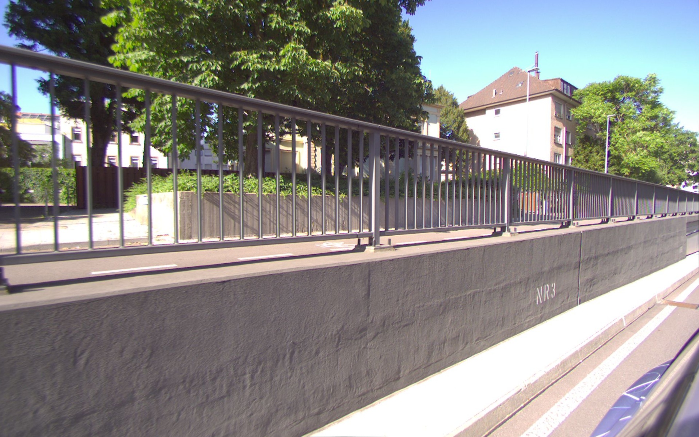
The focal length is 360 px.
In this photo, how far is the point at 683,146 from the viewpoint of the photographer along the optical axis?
1988 inches

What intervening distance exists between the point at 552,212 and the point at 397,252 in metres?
2.66

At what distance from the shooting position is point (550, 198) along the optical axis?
549 cm

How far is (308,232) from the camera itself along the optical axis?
2613 millimetres

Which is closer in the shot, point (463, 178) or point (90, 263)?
point (463, 178)

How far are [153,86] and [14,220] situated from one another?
11.9 metres

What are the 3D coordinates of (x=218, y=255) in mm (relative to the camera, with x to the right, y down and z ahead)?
(-2151, 671, 6136)

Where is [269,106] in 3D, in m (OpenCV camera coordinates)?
(-0.49, -0.67, 2.35)

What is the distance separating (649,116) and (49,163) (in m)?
65.5

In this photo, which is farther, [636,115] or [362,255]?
[636,115]

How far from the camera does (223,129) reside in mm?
2180

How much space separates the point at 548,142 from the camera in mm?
39432

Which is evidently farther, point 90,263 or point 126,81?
point 90,263

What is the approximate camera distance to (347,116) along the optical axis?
8.96ft

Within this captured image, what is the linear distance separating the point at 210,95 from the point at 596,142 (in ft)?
162

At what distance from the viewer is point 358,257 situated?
627 centimetres

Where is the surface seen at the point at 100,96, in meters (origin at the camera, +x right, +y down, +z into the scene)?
(-1.17, -0.54, 1.73)

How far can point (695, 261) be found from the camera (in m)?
11.7

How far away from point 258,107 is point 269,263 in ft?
11.5

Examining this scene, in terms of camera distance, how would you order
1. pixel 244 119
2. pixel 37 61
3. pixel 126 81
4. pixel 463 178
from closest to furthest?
pixel 37 61 → pixel 126 81 → pixel 244 119 → pixel 463 178

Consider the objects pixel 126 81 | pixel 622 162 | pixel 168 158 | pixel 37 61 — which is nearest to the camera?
pixel 37 61

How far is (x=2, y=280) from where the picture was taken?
13.4 ft

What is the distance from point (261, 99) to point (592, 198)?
272 inches
